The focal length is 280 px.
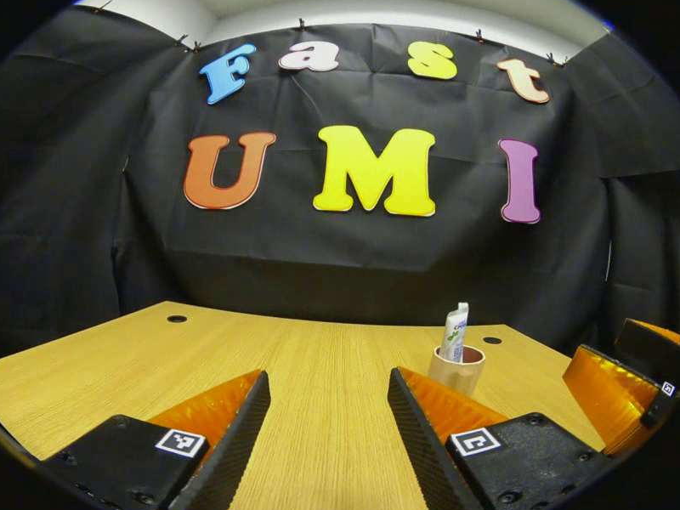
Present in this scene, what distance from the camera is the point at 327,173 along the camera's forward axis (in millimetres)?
646

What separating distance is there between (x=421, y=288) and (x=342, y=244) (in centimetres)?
22.7

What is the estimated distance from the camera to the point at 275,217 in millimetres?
641

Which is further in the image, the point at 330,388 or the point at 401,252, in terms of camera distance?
the point at 401,252

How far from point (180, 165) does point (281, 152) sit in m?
0.302

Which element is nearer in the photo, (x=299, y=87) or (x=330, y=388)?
(x=330, y=388)

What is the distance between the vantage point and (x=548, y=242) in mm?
633

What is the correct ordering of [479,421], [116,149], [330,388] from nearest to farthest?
[479,421] < [330,388] < [116,149]

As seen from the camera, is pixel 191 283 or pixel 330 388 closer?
pixel 330 388

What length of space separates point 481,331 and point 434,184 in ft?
1.464

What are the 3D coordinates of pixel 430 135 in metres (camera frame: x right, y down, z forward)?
(0.249, -0.374, 0.652)

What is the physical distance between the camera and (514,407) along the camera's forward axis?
0.891 ft

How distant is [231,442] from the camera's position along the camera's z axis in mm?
73

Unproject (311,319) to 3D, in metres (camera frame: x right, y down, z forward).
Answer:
(-0.069, 0.178, 0.643)

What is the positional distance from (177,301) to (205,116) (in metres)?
0.632

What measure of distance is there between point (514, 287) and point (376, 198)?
47.7 centimetres

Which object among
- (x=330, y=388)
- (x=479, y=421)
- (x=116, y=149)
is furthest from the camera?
(x=116, y=149)

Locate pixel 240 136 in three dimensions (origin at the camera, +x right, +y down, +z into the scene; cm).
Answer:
(-27.2, -37.8, 65.6)

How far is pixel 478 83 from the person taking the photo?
0.643 metres

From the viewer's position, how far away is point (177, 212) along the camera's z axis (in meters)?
0.636

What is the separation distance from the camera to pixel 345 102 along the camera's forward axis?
0.651m

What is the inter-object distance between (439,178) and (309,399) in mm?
630

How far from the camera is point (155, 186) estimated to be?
61.4 centimetres
